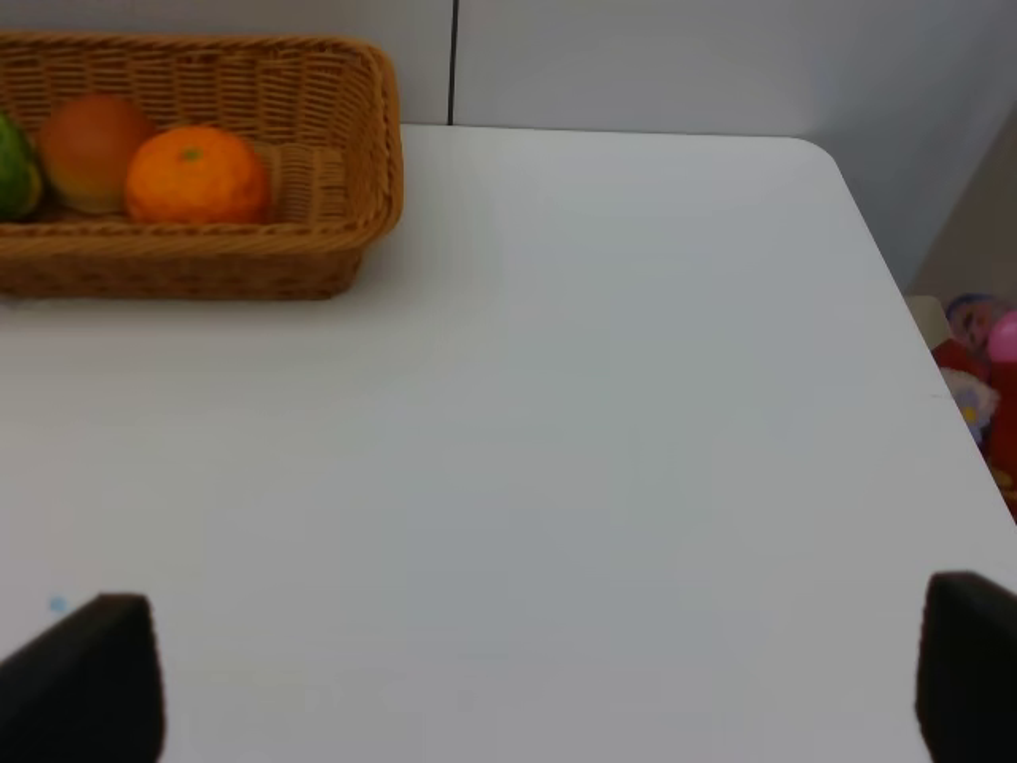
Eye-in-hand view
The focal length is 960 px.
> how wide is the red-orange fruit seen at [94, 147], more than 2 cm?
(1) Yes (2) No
(1) Yes
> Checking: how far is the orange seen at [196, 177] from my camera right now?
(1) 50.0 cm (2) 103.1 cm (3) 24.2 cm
(1) 50.0 cm
